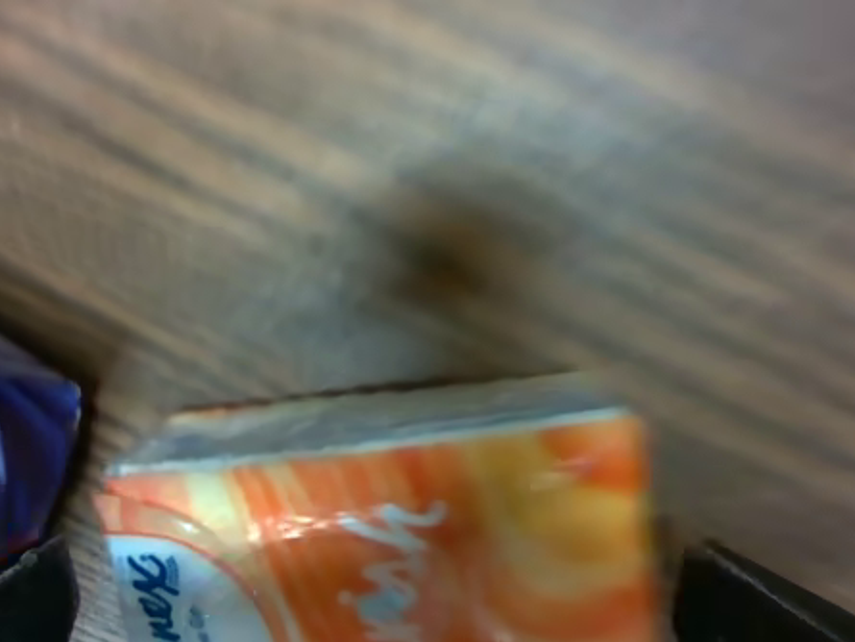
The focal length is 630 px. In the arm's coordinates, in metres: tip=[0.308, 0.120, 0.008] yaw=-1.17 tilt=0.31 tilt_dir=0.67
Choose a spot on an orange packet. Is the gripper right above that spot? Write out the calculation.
Orange packet: pixel (373, 541)
Going straight down, the gripper lands at: (369, 572)
Gap right in the image ≈ 0.002 m
Gap up in the image ≈ 0.010 m
Image right, in the arm's axes = (cos(yaw), sin(yaw)) = (cos(-1.17), sin(-1.17)) = (0.390, -0.921)
Image up, in the arm's axes = (-sin(yaw), cos(yaw)) = (0.921, 0.390)
Move = gap right × image right + gap up × image up = 0.002 × (0.390, -0.921) + 0.010 × (0.921, 0.390) = (0.010, 0.002) m
Goal = tip + move = (0.308, 0.120) + (0.010, 0.002) = (0.318, 0.122) m
Distance to move = √(0.010² + 0.002²) = 0.010 m
Lined up (within 0.02 m)? 0.010 < 0.02, so yes
